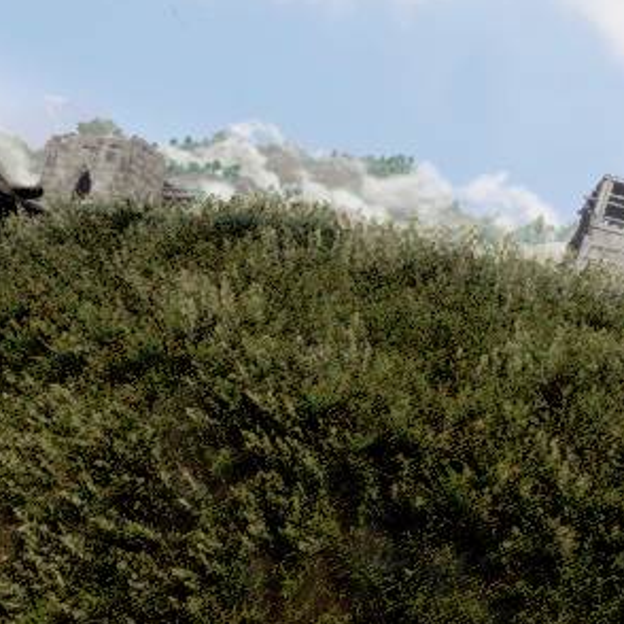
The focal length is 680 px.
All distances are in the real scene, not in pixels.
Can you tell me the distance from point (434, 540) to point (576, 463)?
50 centimetres

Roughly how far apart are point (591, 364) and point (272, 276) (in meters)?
1.48

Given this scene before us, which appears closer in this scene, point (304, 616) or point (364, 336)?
point (304, 616)

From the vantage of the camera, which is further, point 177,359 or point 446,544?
point 177,359

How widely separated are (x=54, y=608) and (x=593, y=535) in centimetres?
179

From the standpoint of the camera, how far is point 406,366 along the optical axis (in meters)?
2.50

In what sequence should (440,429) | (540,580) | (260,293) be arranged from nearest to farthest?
(540,580), (440,429), (260,293)

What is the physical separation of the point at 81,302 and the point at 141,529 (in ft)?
4.19

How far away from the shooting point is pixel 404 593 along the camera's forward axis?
198 centimetres

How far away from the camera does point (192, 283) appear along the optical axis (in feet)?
10.2

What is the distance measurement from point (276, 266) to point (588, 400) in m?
1.57

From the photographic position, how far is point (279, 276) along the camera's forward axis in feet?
10.3

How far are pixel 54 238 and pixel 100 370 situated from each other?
4.32ft

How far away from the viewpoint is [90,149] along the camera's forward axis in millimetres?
33230

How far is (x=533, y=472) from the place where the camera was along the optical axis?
81.6 inches

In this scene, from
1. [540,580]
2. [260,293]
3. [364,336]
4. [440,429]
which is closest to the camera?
[540,580]

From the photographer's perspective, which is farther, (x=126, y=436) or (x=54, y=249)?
(x=54, y=249)

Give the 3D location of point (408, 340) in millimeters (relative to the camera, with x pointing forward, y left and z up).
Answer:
(2646, -375, -123)

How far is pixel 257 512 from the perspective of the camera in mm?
2277

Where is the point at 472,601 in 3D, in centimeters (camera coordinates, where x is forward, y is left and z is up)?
(192, -48, -87)

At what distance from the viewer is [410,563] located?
204 cm

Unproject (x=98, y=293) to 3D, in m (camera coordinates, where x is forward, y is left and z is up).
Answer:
(3.22, 0.99, 0.07)

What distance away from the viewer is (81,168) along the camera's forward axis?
33.2 m
